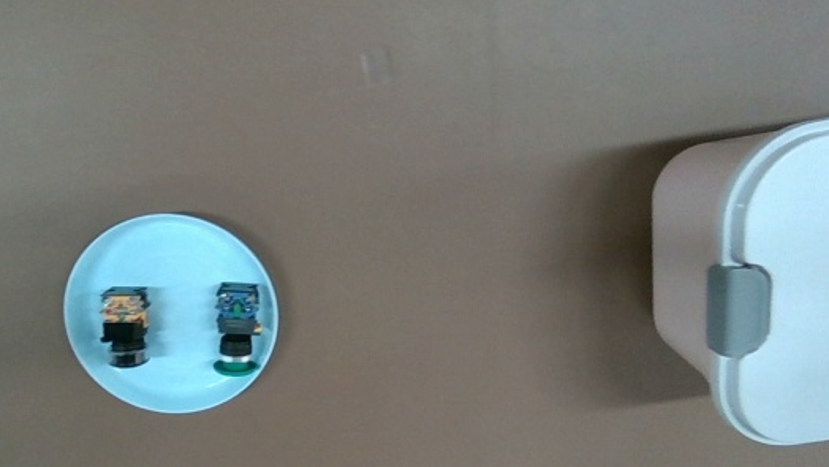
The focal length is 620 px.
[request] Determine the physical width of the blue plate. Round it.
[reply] about 19 centimetres
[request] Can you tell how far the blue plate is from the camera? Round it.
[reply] about 54 centimetres
